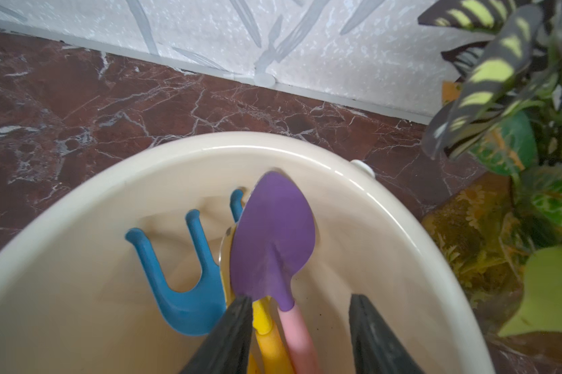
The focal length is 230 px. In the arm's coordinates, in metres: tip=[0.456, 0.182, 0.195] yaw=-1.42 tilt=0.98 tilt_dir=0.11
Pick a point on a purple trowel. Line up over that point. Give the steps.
Purple trowel: at (274, 240)
Going straight down, the gripper lands at: (292, 306)
Offset right in the picture ≈ -0.016 m
Offset up in the picture ≈ 0.037 m
Picture right, in the arm's axes = (cos(yaw), sin(yaw)) = (cos(-1.42), sin(-1.42)) = (0.150, -0.989)
Picture up, in the arm's axes = (-sin(yaw), cos(yaw)) = (0.989, 0.150)
Move = offset right × picture right + offset up × picture up = -0.016 × (0.150, -0.989) + 0.037 × (0.989, 0.150) = (0.034, 0.021) m
Goal = tip + move = (0.456, 0.182) + (0.034, 0.021) = (0.490, 0.203) m
Distance to move = √(0.034² + 0.021²) = 0.040 m
Lined up before the move (within 0.02 m)? 0.040 ≥ 0.02, so no
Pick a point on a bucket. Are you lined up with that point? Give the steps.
Bucket: at (73, 317)
Going straight down, the gripper lands at: (292, 306)
Offset right in the picture ≈ -0.119 m
Offset up in the picture ≈ -0.007 m
Picture right, in the arm's axes = (cos(yaw), sin(yaw)) = (cos(-1.42), sin(-1.42)) = (0.150, -0.989)
Picture up, in the arm's axes = (-sin(yaw), cos(yaw)) = (0.989, 0.150)
Move = offset right × picture right + offset up × picture up = -0.119 × (0.150, -0.989) + (-0.007) × (0.989, 0.150) = (-0.025, 0.117) m
Goal = tip + move = (0.456, 0.182) + (-0.025, 0.117) = (0.431, 0.299) m
Distance to move = √((-0.025)² + 0.117²) = 0.120 m
Lined up (within 0.02 m)? 0.120 ≥ 0.02, so no
